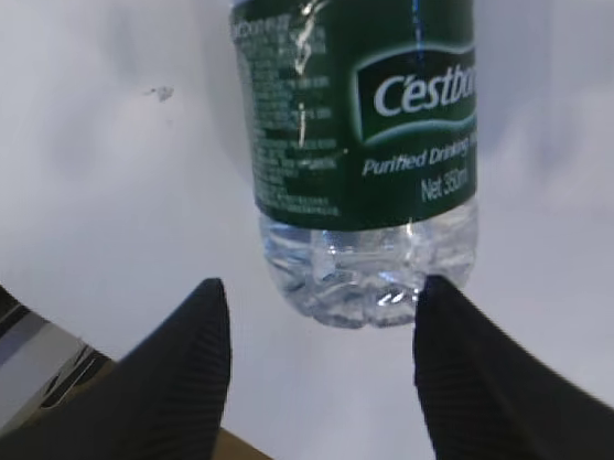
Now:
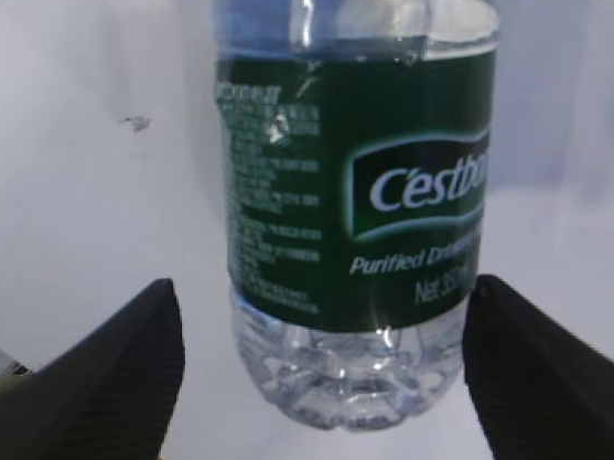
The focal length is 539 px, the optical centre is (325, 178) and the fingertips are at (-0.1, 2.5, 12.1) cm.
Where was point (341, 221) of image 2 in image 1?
[351, 129]
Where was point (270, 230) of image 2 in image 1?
[291, 146]
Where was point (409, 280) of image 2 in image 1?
[415, 179]
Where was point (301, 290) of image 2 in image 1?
[322, 196]
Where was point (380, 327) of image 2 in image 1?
[394, 223]
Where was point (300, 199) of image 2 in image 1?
[314, 113]
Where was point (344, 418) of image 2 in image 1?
[371, 318]
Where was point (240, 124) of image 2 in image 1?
[258, 55]
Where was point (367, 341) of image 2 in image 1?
[384, 238]
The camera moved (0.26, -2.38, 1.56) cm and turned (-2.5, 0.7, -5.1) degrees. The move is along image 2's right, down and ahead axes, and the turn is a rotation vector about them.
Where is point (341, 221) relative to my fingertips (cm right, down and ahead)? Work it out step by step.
In image 1: (351, 129)
Lens distortion: small
Corrected for the turn = (351, 129) rotated by (2.5, -0.7, 5.1) degrees = (350, 107)
Disparity in y = 107 - 221 = -114 px
Pixels from centre = 107 - 178 = -71 px
Depth = (focal length × move down - pixels from centre × move ahead) / disparity = (539 × (-2.38) - (-71) × 1.56) / (-114) = (-1282.82 - (-110.76)) / (-114) = -1172.06 / (-114) = 10.3 cm
Right of the camera = (x - centre x) × depth / focal length = (341 - 325) × 10.3 / 539 = 0.3 cm
Down from the camera = (y - centre y) × depth / focal length = (221 - 178) × 10.3 / 539 = 0.8 cm
From the fingertips = (right, down, depth) - fingertips = (0.3, 0.8, 10.3) - (-0.1, 2.5, 12.1) = (0.4, -1.7, -1.8) cm
If I closed now, would that point be between the fingertips? no
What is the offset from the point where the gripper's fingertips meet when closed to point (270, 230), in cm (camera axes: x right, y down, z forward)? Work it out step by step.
In image 1: (291, 146)
Lens distortion: small
Corrected for the turn = (291, 146) rotated by (2.5, -0.7, 5.1) degrees = (288, 119)
Disparity in y = 119 - 230 = -111 px
Pixels from centre = 119 - 178 = -59 px
Depth = (focal length × move down - pixels from centre × move ahead) / disparity = (539 × (-2.38) - (-59) × 1.56) / (-111) = (-1282.82 - (-92.04)) / (-111) = -1190.78 / (-111) = 10.7 cm
Right of the camera = (x - centre x) × depth / focal length = (270 - 325) × 10.7 / 539 = -1.1 cm
Down from the camera = (y - centre y) × depth / focal length = (230 - 178) × 10.7 / 539 = 1.0 cm
From the fingertips = (right, down, depth) - fingertips = (-1.1, 1.0, 10.7) - (-0.1, 2.5, 12.1) = (-1.0, -1.5, -1.4) cm
If I closed now, would that point be between the fingertips? no
